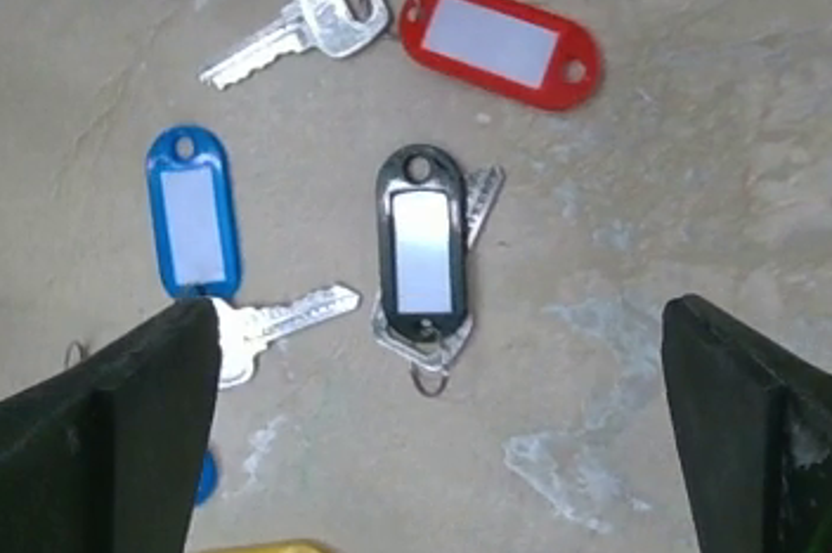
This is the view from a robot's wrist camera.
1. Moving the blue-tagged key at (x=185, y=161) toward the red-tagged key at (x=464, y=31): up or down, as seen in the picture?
up
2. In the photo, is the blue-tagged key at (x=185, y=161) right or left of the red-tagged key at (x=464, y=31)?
left
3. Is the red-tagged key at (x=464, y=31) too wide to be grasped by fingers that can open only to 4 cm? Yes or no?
no
